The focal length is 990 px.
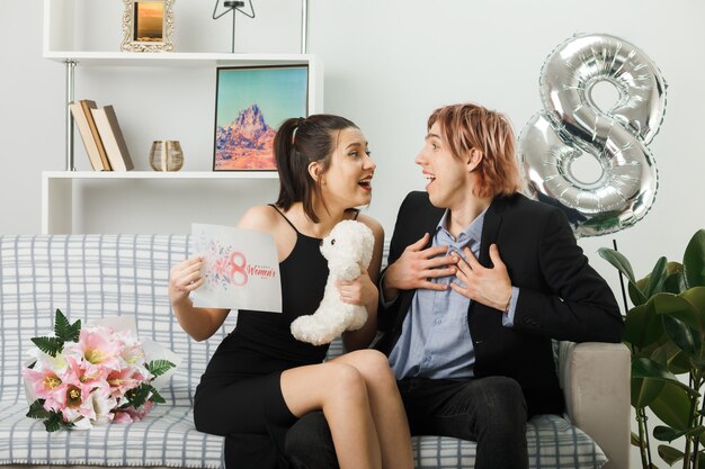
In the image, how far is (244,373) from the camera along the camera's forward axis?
2.22 m

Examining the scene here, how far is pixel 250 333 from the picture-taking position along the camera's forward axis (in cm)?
228

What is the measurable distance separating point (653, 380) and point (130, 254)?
1.39 meters

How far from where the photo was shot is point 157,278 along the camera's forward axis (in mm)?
2580

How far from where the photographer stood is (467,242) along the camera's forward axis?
2.27 m

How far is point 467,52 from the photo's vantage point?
132 inches

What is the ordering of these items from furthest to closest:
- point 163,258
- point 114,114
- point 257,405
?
point 114,114 > point 163,258 > point 257,405

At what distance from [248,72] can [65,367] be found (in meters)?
1.34

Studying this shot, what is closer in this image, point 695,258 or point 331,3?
point 695,258

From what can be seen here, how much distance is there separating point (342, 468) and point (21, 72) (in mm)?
2158

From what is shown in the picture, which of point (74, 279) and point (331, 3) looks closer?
point (74, 279)

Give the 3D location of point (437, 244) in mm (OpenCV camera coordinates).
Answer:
(200, 24, 2328)

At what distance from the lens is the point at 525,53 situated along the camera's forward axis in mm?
3350

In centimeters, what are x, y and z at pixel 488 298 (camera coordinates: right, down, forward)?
(30, 14, 216)

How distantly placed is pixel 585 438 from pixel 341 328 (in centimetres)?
57

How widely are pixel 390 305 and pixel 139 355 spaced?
60 centimetres

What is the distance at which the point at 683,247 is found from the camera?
337 centimetres

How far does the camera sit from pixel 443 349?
7.26 feet

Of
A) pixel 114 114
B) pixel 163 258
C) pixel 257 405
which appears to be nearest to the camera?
pixel 257 405

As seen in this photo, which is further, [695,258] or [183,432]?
[695,258]

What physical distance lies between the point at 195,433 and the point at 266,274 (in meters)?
0.38

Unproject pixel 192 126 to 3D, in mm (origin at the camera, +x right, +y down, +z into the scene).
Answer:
(-553, -373, 3414)

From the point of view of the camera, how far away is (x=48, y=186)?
10.6 feet
